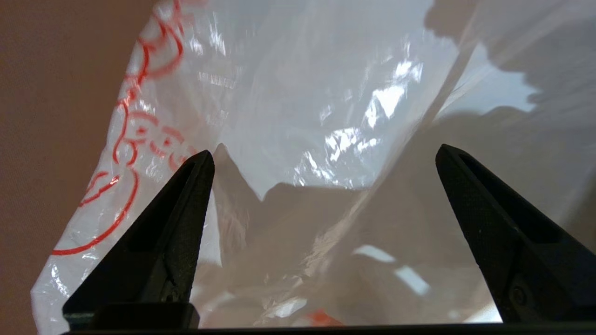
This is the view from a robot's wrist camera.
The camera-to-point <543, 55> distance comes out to 16.8 cm.
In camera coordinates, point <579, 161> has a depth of 17.0 cm.
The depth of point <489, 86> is 18.4 cm.
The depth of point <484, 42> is 17.9 cm.
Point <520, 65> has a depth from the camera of 17.5 cm.
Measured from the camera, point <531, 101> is 17.6 cm away.
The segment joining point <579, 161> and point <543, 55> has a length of 6.4 cm.
